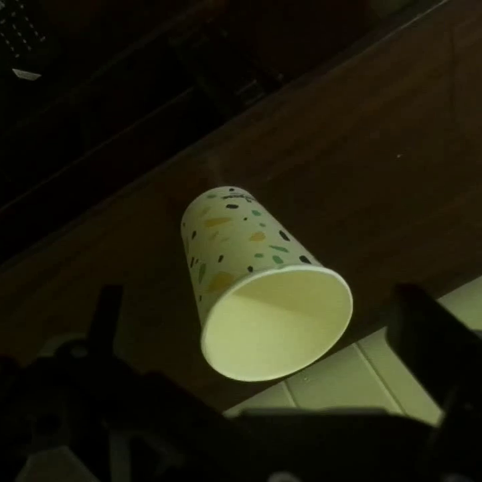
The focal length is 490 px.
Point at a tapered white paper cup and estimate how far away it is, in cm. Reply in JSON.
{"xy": [274, 300], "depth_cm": 32.3}
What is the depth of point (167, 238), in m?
0.36
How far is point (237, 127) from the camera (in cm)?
32.0
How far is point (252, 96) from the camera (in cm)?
35.1
